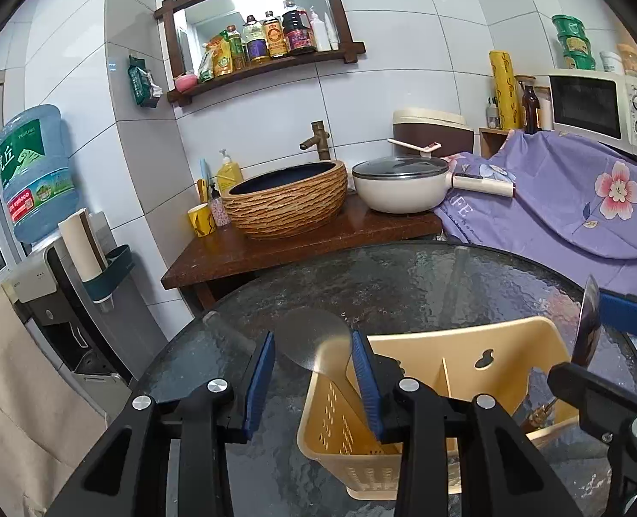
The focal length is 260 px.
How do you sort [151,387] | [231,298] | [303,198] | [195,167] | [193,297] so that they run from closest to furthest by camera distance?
[151,387] → [231,298] → [303,198] → [193,297] → [195,167]

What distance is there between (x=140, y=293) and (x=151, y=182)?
376mm

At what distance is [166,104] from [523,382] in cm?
118.4

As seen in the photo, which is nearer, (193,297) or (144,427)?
(144,427)

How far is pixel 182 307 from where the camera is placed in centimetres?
77.6

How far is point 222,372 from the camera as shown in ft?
1.073

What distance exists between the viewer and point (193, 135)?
88.8 cm

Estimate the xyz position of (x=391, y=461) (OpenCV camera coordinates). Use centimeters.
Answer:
(3.1, 8.4, 8.2)

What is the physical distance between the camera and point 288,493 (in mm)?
171

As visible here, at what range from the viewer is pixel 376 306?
39.5 cm

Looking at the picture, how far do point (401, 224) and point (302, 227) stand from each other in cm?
25.3

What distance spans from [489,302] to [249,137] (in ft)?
3.124

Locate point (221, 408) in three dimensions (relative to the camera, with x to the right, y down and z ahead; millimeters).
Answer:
(-30, 46, 68)

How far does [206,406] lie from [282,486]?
8.16 inches

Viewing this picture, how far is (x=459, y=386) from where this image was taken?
0.463 ft

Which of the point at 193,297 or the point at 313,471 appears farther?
the point at 193,297

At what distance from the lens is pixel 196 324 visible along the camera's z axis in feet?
1.436

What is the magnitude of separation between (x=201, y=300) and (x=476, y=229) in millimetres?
797

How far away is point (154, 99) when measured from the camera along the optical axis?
603mm

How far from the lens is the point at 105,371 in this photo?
0.542m

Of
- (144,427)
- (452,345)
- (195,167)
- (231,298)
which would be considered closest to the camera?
(144,427)

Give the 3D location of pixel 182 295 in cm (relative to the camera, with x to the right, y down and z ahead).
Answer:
(-43.7, 11.6, 75.7)

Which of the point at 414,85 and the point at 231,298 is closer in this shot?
the point at 231,298
